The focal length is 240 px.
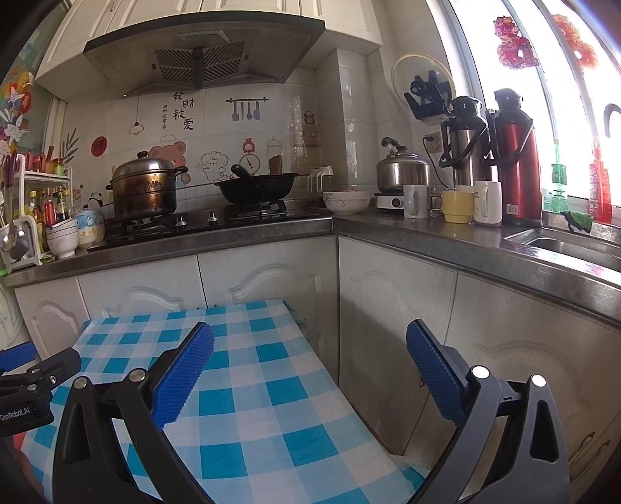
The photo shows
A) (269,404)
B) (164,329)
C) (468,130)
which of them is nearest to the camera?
(269,404)

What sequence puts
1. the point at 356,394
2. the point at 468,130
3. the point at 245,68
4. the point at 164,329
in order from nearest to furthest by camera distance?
the point at 164,329
the point at 468,130
the point at 356,394
the point at 245,68

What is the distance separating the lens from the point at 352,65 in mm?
865

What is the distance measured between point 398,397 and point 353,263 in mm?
393

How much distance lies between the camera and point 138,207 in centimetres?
61.0

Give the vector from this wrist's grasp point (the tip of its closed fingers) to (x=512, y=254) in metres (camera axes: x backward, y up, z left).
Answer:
(-0.110, 0.040, -0.270)

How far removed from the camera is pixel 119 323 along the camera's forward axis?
1.578ft

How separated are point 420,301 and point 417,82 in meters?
0.840

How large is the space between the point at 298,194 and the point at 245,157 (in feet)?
1.051

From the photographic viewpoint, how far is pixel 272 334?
0.494 metres

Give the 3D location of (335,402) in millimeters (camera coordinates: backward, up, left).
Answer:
(-305, -215, -35)

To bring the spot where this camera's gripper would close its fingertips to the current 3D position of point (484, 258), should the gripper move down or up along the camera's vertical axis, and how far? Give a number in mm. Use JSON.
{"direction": "up", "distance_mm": 34}

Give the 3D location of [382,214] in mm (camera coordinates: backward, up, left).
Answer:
(-708, 132, -218)

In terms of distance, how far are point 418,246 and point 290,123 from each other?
0.998 metres

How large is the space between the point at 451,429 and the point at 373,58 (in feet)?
4.720

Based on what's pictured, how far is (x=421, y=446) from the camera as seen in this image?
1.396 feet

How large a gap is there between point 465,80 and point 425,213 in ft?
2.438

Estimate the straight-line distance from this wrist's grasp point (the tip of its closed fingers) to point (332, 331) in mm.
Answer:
712

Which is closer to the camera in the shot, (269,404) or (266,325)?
(269,404)

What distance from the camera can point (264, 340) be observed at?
472 mm

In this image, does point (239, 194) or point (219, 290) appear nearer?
point (219, 290)

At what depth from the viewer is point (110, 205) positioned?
32.39 inches

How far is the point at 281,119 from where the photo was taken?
1.063 meters

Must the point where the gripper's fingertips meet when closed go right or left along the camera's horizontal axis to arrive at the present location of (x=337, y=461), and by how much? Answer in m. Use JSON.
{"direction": "right", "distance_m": 0.029}

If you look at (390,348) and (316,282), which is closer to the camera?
(390,348)

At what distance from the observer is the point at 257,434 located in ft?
0.806

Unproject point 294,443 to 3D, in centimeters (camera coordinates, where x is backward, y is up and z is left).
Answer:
(-23.3, -23.5, 2.3)
